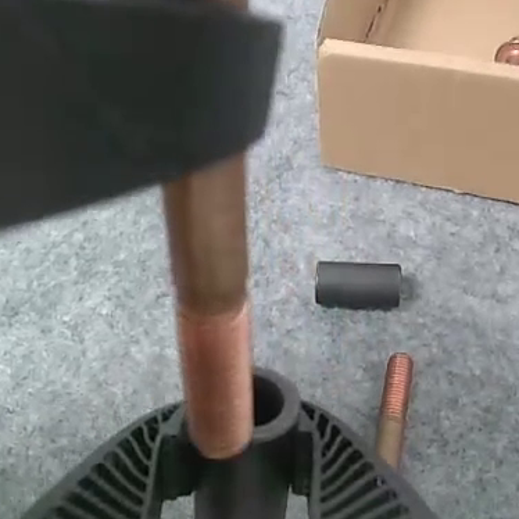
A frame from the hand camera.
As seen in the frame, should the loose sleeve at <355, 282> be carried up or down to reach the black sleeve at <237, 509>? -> Down.
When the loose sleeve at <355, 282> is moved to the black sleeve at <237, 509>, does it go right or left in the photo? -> Left.
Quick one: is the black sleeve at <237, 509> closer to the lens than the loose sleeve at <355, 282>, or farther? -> Closer.
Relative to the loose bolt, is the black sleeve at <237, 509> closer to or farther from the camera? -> Closer.
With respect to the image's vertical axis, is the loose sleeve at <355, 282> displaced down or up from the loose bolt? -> Up.
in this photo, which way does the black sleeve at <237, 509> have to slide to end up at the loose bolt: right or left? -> Right.
